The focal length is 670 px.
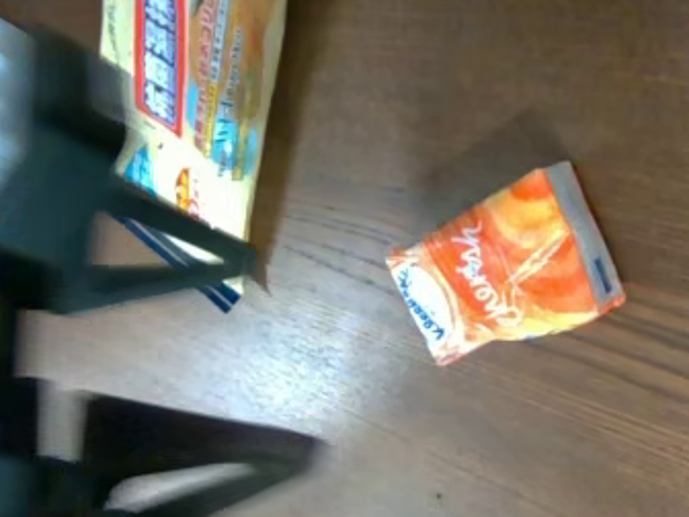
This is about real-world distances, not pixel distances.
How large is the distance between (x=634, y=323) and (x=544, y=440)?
65 mm

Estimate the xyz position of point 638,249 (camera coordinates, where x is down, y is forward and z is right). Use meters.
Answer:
(-0.003, 0.219, 0.101)

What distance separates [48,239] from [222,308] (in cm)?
19.5

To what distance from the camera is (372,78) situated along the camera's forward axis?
0.285 metres

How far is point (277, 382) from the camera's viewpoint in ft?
1.208

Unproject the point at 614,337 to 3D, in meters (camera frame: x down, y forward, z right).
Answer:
(0.028, 0.231, 0.098)

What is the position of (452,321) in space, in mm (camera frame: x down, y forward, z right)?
(23, 236, 39)

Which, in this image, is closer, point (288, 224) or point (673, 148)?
point (673, 148)

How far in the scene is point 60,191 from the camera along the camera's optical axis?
0.161 metres

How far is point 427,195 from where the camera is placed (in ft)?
0.906

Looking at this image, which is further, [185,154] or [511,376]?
[185,154]

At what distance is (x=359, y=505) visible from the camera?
342 millimetres

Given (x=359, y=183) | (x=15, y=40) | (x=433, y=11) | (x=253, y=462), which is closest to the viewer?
(x=15, y=40)

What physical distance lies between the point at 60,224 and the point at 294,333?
7.67 inches

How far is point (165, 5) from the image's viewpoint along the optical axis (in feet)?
1.049

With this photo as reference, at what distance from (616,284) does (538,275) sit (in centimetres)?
3.1

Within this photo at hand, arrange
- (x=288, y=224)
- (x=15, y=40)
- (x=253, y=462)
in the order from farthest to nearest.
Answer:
(x=288, y=224) > (x=253, y=462) > (x=15, y=40)

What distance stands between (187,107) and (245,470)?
194 mm

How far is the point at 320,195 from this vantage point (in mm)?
319

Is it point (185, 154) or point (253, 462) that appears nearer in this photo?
point (253, 462)

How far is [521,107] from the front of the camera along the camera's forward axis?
24.0 centimetres

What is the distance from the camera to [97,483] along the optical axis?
0.517ft

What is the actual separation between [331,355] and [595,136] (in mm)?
171
